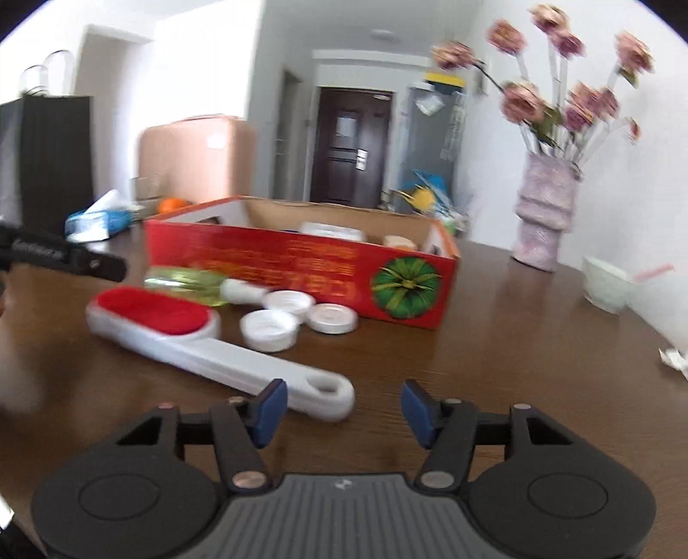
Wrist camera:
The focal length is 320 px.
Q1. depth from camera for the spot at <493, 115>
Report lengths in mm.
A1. approx. 1607 mm

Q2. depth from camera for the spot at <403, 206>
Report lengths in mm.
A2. approx. 3069 mm

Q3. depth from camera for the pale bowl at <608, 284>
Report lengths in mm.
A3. approx. 390 mm

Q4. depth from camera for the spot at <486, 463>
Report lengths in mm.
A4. approx. 152 mm

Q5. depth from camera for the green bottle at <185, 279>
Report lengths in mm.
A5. approx. 272 mm

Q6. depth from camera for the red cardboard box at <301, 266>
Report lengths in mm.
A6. approx. 289 mm

